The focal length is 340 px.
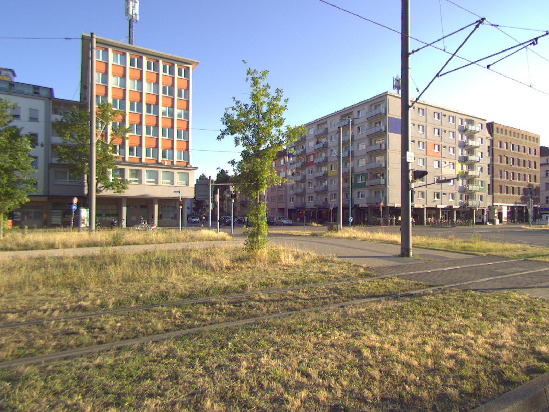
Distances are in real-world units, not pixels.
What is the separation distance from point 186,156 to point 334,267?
138 ft

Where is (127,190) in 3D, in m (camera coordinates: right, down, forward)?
(-18.85, -1.95, 43.15)

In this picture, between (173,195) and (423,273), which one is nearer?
(423,273)

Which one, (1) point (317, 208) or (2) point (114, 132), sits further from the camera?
(1) point (317, 208)

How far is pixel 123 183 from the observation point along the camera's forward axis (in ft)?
120

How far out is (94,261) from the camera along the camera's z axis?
32.7 ft

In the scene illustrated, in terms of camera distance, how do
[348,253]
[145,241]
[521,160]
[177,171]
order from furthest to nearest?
[521,160], [177,171], [145,241], [348,253]

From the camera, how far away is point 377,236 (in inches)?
718

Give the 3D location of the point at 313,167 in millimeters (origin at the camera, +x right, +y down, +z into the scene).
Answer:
(8290, -7941, 71569)

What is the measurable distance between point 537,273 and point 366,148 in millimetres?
51277

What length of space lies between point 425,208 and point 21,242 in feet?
208

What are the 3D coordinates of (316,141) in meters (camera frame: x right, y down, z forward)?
(8.64, -12.76, 69.43)

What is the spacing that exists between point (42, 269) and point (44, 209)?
140ft

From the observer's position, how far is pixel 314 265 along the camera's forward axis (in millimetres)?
9297

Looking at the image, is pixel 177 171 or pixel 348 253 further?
pixel 177 171

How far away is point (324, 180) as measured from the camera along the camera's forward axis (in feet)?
229

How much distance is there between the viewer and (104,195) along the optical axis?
47.8 meters

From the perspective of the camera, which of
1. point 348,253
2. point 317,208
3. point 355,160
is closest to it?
point 348,253

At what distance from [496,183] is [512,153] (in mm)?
9198

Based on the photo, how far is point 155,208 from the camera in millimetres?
47094

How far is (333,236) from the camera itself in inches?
729

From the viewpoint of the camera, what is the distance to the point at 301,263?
9.67 metres

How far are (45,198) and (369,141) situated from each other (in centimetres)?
4970
